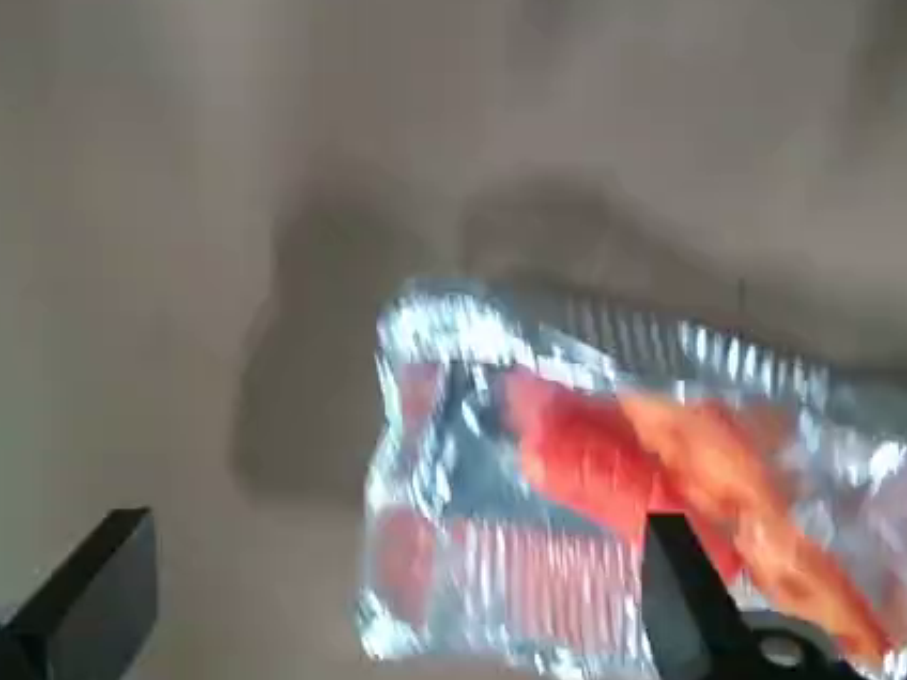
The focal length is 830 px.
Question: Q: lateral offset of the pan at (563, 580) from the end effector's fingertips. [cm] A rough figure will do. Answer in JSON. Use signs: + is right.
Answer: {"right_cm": 5}

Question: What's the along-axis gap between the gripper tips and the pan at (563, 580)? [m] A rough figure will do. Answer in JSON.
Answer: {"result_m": 0.14}

